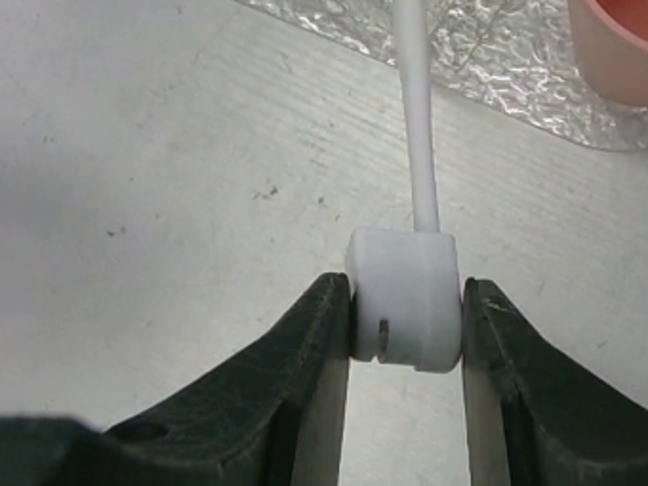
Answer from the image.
For this image, is the camera closer to the point at <52, 56> or not, when compared with the point at <479, 225>? Nope
For this image, is the camera closer to the point at <61, 122> or not, when compared with the point at <576, 136>? Nope
From the camera, how far is the point at <385, 71> (inches)? Reply in plain English. Roughly 13.8 inches from the viewpoint.
Let me check the distance from the point at <311, 98> to the point at <385, 71>. (Unit: inches) Reply in plain English. They're about 1.5 inches apart.
